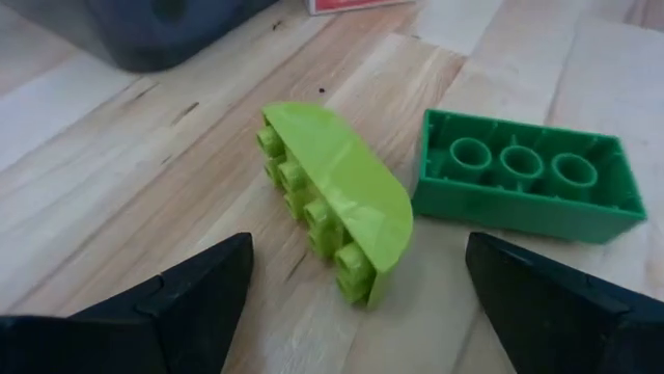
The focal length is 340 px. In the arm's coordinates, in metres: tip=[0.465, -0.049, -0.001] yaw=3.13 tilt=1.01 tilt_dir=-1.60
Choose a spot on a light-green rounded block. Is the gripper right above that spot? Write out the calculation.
Light-green rounded block: at (337, 208)
Spot straight below the gripper: (365, 248)
Offset right in the picture: about -0.010 m
Offset up in the picture: about -0.003 m
Picture right, in the arm's axes = (cos(yaw), sin(yaw)) = (cos(3.13), sin(3.13)) = (-1.000, 0.012)
Picture up, in the arm's axes = (-sin(yaw), cos(yaw)) = (-0.012, -1.000)
Move = offset right * picture right + offset up * picture up = -0.010 * (-1.000, 0.012) + (-0.003) * (-0.012, -1.000) = (0.010, 0.003) m
Target = tip + move = (0.465, -0.049) + (0.010, 0.003) = (0.475, -0.046) m
Length of the move = sqrt(0.010^2 + 0.003^2) = 0.010 m
Lined up (within 0.02 m)? 0.010 < 0.02, so yes
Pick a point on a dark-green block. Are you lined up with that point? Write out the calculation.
Dark-green block: at (524, 178)
Spot straight below the gripper: (365, 248)
Offset right in the picture: about 0.048 m
Offset up in the picture: about 0.014 m
Picture right, in the arm's axes = (cos(yaw), sin(yaw)) = (cos(3.13), sin(3.13)) = (-1.000, 0.012)
Picture up, in the arm's axes = (-sin(yaw), cos(yaw)) = (-0.012, -1.000)
Move = offset right * picture right + offset up * picture up = 0.048 * (-1.000, 0.012) + 0.014 * (-0.012, -1.000) = (-0.048, -0.013) m
Target = tip + move = (0.465, -0.049) + (-0.048, -0.013) = (0.417, -0.062) m
Length of the move = sqrt((-0.048)^2 + (-0.013)^2) = 0.050 m
Lined up (within 0.02 m)? 0.050 >= 0.02, so no
